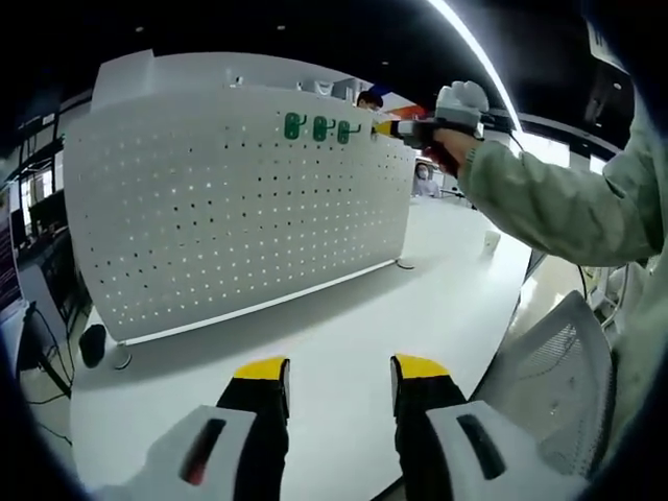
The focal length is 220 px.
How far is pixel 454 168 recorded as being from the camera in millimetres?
275

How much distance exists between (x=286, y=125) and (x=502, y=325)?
1.816 feet

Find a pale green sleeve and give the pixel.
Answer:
(552, 204)

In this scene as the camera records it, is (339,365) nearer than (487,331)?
Yes

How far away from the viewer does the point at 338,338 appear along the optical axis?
13.21 inches

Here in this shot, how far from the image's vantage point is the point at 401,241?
0.593 m

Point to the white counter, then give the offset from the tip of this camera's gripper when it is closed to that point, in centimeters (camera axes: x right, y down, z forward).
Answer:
(346, 324), offset (1.7, 6.7, 24.3)

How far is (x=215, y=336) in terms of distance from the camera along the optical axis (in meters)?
0.303

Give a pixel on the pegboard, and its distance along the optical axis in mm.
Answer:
(241,197), 294 mm

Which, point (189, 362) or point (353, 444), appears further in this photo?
point (189, 362)

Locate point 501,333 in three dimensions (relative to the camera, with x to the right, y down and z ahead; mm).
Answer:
(329, 157, 334)

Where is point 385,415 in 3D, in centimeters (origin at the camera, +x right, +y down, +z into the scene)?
(5.8, 19.3, 21.1)

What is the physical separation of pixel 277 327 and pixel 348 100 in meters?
2.841

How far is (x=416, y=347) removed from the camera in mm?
321

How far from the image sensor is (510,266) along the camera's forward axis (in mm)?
630

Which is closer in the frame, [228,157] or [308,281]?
[228,157]

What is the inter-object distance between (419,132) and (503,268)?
2.030 feet

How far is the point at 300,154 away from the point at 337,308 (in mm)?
278

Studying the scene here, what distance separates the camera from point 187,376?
8.71 inches

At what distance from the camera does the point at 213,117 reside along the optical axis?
8.59 inches
